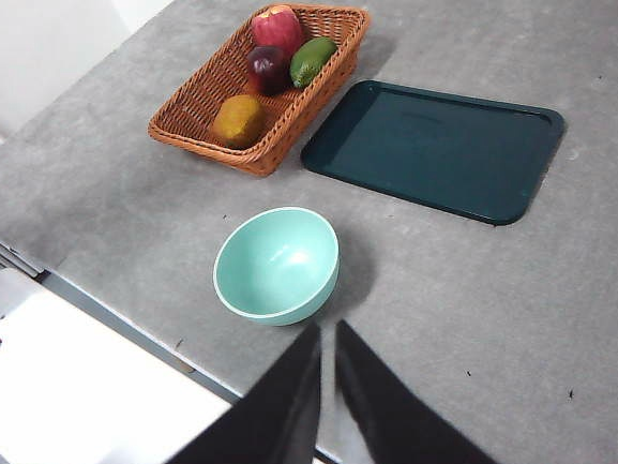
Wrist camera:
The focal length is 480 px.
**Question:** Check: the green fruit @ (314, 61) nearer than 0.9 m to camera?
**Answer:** Yes.

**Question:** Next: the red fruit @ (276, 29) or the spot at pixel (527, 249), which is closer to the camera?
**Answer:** The spot at pixel (527, 249).

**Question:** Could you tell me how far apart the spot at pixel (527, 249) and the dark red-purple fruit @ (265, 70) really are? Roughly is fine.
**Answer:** 0.39 m.

